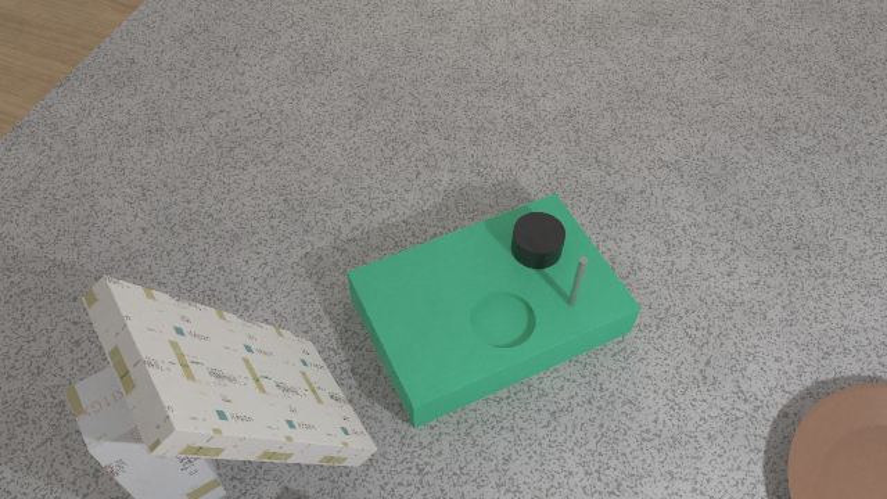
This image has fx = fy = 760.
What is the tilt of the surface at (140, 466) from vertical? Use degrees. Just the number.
0
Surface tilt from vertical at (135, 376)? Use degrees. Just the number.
59
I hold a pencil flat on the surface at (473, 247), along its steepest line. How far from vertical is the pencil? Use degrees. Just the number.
90
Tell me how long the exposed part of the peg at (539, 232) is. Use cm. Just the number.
2.3
